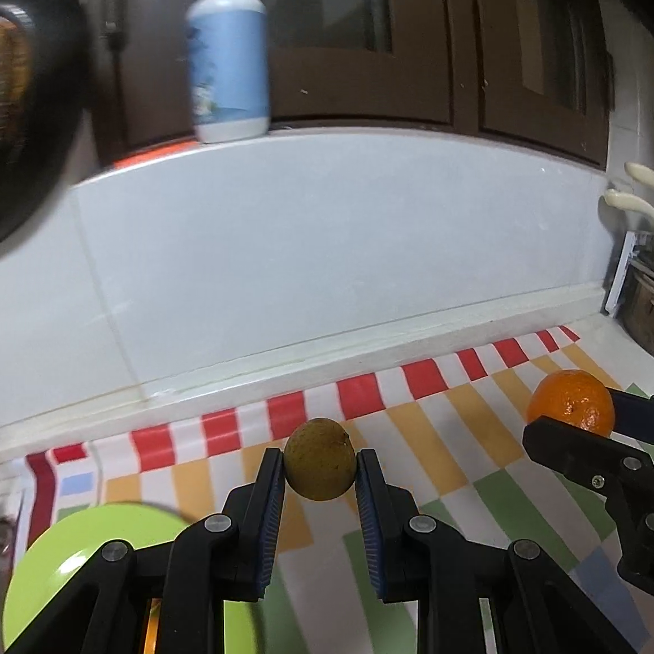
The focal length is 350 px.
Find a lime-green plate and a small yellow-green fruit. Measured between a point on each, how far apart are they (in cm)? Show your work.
Lime-green plate: at (58, 569), depth ≈ 19.1 cm
Small yellow-green fruit: at (320, 467), depth ≈ 10.7 cm
Gap in the image plane ≈ 25.4 cm
Depth gap = 19.1 − 10.7 = 8.4 cm
Total distance = √(gap in the image plane² + depth gap²) = √(25.4² + 8.4²) = 26.8 cm
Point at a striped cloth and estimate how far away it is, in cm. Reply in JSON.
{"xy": [436, 456], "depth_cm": 29.1}
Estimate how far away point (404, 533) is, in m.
0.074
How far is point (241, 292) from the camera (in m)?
0.279
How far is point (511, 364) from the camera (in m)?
0.380
